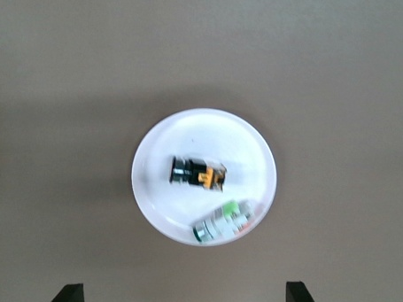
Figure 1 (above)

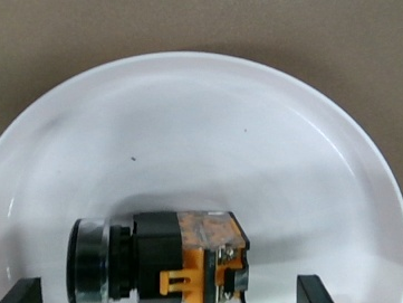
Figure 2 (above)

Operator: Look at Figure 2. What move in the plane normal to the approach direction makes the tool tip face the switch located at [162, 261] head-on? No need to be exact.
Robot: Left: 0 cm; up: 1 cm
